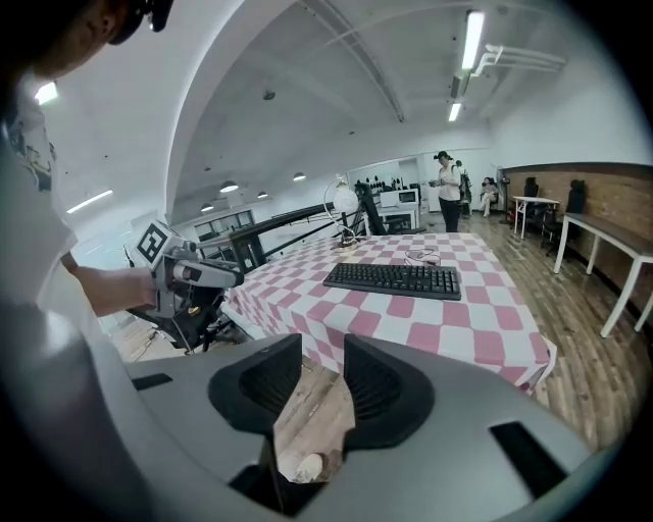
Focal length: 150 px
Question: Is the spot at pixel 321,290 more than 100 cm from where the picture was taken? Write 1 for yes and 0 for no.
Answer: 0

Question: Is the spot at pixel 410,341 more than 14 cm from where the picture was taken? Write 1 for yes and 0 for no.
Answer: 1

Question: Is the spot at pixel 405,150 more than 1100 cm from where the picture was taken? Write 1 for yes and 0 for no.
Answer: 0

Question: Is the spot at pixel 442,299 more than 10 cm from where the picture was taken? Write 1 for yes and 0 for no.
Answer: 1

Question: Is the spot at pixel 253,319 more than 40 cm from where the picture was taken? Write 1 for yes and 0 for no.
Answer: 1

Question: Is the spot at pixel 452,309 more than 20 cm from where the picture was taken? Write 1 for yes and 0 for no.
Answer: 1

